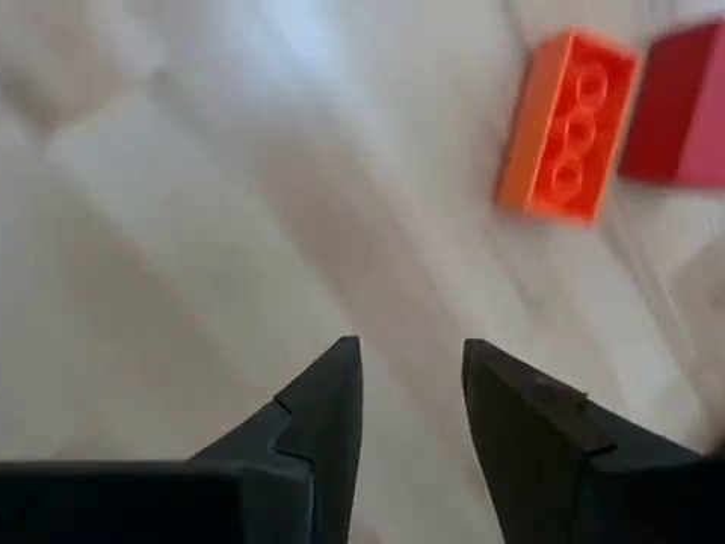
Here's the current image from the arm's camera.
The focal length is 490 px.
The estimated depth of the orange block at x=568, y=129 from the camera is 17.9 cm.
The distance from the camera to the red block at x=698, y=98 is 17.6 cm.
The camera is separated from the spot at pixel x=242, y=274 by 17.3 cm.
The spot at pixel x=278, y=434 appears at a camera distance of 6.5 cm.
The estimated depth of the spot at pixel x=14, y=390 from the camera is 16.0 cm.
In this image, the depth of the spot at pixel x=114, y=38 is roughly 14.9 cm.
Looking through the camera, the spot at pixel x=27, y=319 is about 15.7 cm away.
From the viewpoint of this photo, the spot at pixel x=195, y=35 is 15.5 cm away.
